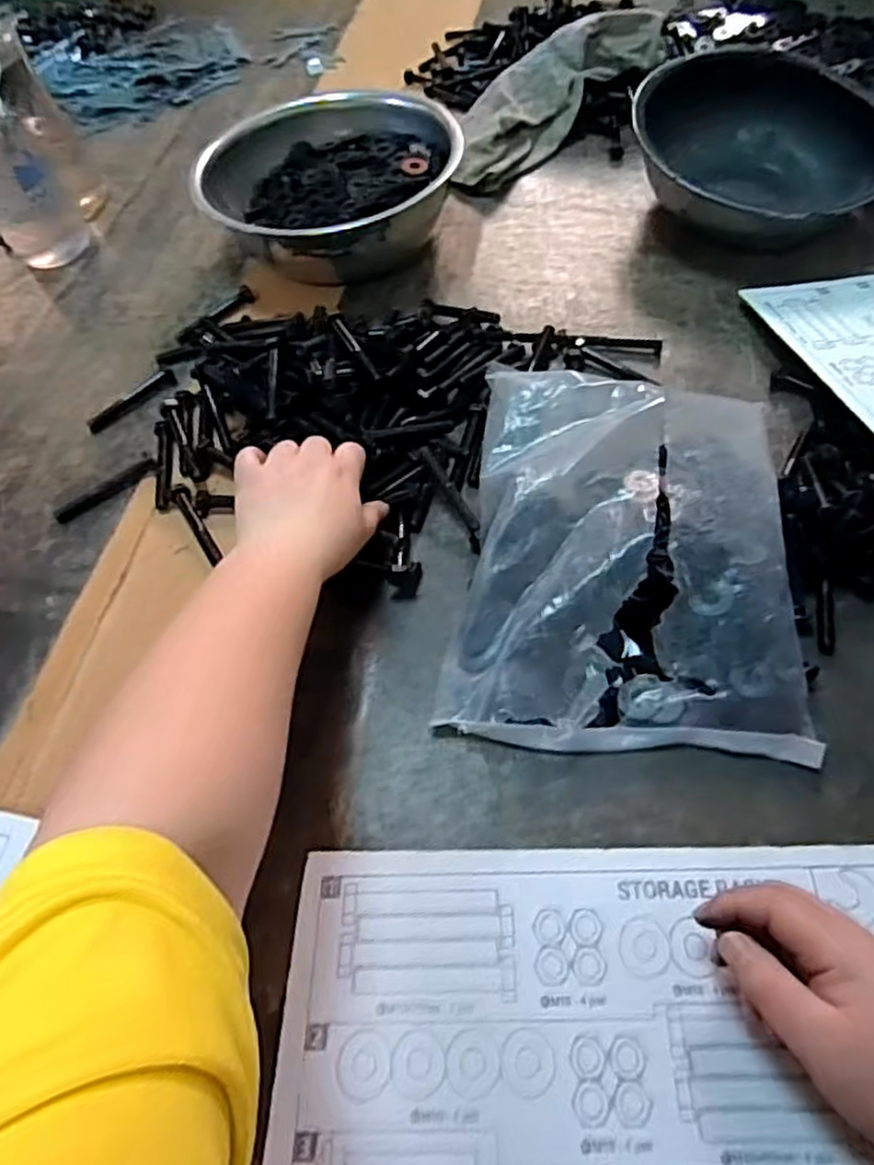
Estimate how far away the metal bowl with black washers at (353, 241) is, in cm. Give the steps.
Edge pixels: (191, 172), (456, 170)
Real span ≈ 25.2 cm
Span in pixels = √((456 − 191)² + (172 − 170)²) = 265 px
Focal length ≈ 720 px
Distance = focal length × real span ÷ span in pixels = 720 × 25.2 ÷ 265 = 68.5 cm
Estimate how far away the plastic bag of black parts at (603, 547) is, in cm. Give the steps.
Edge pixels: (615, 380), (615, 753)
Real span ≈ 23.8 cm
Span in pixels = 753 − 380 = 373 px
Distance = focal length × real span ÷ span in pixels = 720 × 23.8 ÷ 373 = 45.9 cm
